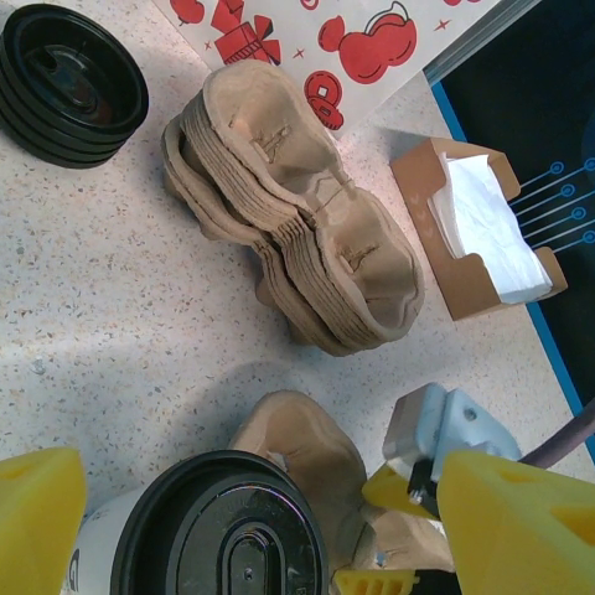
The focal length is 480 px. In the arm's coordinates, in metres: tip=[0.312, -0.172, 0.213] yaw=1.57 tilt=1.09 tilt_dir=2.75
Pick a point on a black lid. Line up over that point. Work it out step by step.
Black lid: pixel (224, 526)
Going straight down, the gripper lands at: (20, 518)
Gap right in the picture ≈ 0.043 m
Gap up in the picture ≈ -0.005 m
Picture right, in the arm's axes = (cos(yaw), sin(yaw)) = (cos(1.57), sin(1.57)) = (0.001, 1.000)
Picture up, in the arm's axes = (-sin(yaw), cos(yaw)) = (-1.000, 0.001)
Move = gap right * picture right + gap up * picture up = 0.043 * (0.001, 1.000) + (-0.005) * (-1.000, 0.001) = (0.005, 0.043) m
Goal = tip + move = (0.312, -0.172) + (0.005, 0.043) = (0.317, -0.129) m
Length of the move = sqrt(0.005^2 + 0.043^2) = 0.043 m
Lined up already (within 0.02 m)? 0.043 >= 0.02, so no
